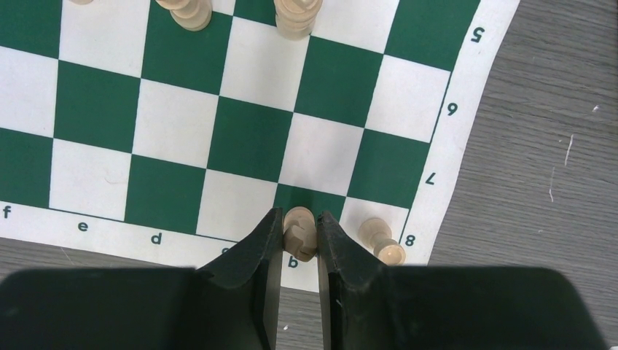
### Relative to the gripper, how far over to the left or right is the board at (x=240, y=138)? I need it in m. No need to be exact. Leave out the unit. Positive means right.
-0.03

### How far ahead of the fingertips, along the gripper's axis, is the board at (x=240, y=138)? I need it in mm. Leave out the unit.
35

